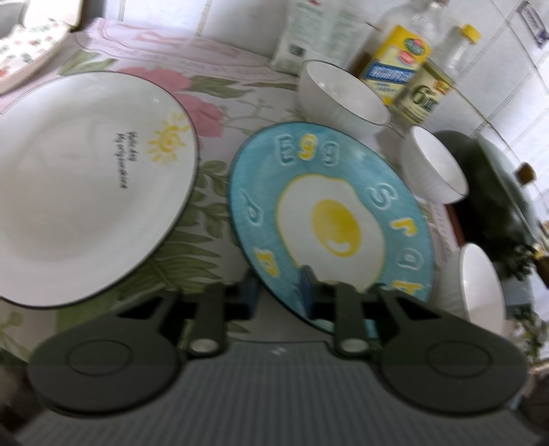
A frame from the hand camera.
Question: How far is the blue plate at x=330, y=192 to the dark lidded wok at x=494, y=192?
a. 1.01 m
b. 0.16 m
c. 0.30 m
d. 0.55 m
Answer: c. 0.30 m

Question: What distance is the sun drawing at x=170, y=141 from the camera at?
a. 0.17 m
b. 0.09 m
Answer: a. 0.17 m

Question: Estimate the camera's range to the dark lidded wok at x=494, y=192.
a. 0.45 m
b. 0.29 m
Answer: b. 0.29 m

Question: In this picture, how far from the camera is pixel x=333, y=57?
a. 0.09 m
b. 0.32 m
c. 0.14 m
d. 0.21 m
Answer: b. 0.32 m

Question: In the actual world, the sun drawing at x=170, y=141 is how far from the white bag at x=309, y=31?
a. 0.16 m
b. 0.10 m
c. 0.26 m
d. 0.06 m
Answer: c. 0.26 m

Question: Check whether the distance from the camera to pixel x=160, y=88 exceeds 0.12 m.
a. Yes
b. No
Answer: a. Yes

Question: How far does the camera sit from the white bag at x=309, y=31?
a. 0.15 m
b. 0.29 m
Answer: b. 0.29 m

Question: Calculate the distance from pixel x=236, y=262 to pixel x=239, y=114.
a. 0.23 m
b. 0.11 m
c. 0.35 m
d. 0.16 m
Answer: d. 0.16 m

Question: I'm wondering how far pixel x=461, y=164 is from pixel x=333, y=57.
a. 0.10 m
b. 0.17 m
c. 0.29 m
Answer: c. 0.29 m

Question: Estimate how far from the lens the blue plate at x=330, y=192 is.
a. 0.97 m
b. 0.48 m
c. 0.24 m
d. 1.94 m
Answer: c. 0.24 m

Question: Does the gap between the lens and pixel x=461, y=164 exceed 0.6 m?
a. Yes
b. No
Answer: b. No

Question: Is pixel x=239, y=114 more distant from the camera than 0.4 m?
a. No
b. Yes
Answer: a. No

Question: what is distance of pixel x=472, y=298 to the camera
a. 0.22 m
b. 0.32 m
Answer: a. 0.22 m

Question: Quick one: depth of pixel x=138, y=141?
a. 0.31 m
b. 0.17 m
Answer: b. 0.17 m

